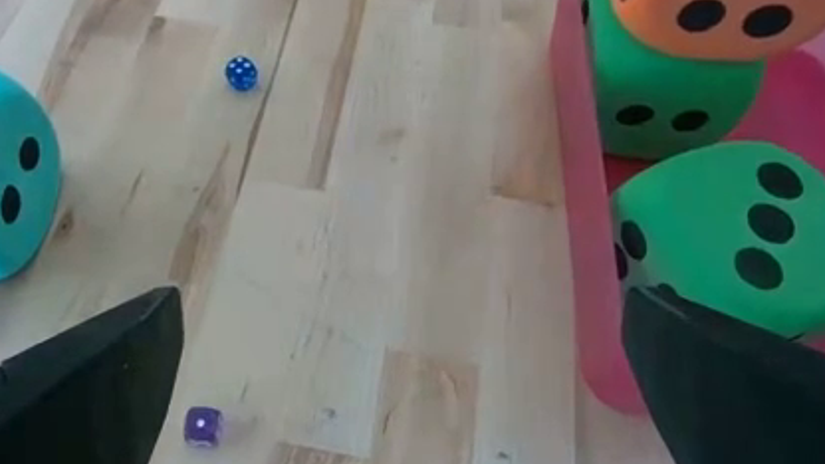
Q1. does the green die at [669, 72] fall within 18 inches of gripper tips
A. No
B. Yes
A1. B

